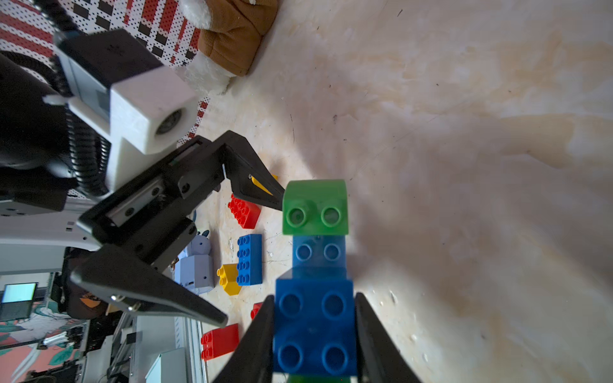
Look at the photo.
Gripper-to-curved green brick at <314, 198> alignment offset, please.
Answer: 0.2 cm to the right, then 3.6 cm up
In order to align with the blue brick at <250, 242>, should the arm translate left or right?
Answer: left
Along the gripper's forward direction, how far do the fingertips have left to the curved green brick at <314, 198>?
Answer: approximately 3.0 cm
how far do I still have to push forward to be even with the blue brick at <250, 242>
Answer: approximately 17.5 cm
